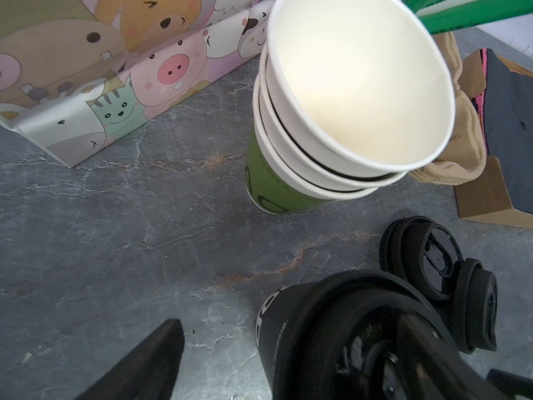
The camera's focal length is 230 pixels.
the cup located at (x=360, y=90) lateral displacement from the fingertips: right 0.04 m
gripper approach distance the cup located at (x=360, y=90): 0.08 m
fingers-to-cup located at (x=360, y=90) vertical offset, gripper frame: up 0.08 m
